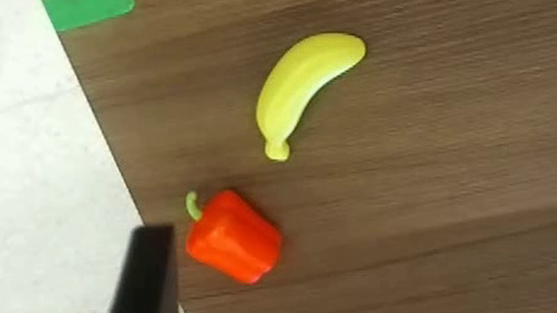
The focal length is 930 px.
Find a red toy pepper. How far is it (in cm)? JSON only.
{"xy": [233, 236], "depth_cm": 60.9}
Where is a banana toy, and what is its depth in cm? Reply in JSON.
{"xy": [299, 88], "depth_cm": 56.5}
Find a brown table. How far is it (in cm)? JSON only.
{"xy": [469, 4], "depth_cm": 54.7}
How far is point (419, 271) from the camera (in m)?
0.64
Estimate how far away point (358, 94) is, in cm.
58.9
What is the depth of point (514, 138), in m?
0.58
